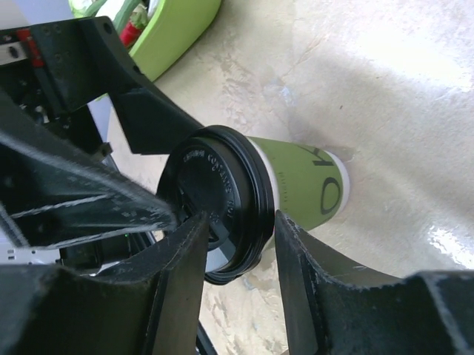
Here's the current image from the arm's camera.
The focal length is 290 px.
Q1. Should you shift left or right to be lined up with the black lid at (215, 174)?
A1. Left.

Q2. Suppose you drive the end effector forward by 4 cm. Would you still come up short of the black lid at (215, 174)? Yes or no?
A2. No.

